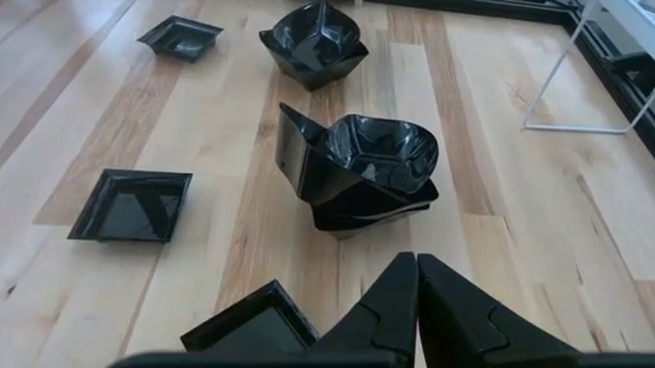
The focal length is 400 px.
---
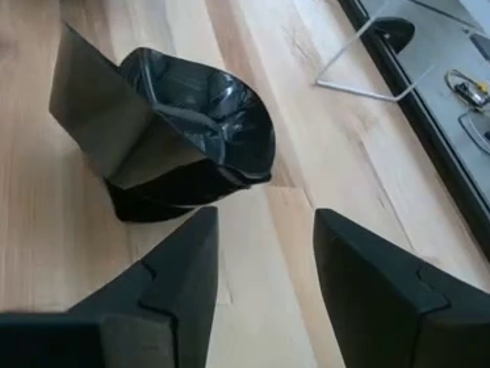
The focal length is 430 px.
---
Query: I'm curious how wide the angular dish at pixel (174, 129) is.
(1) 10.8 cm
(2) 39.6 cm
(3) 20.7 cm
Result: (1)
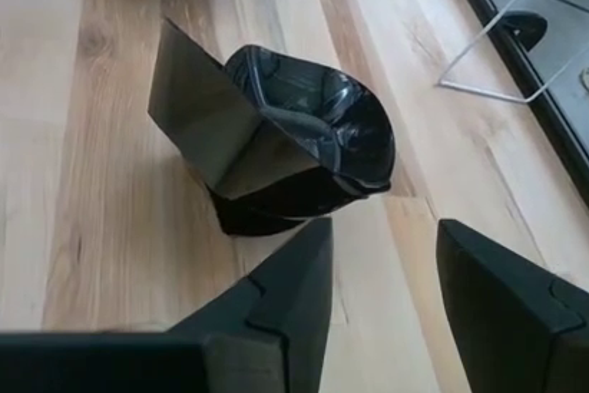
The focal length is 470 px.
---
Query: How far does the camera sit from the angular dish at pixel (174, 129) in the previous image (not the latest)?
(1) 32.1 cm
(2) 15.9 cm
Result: (2)
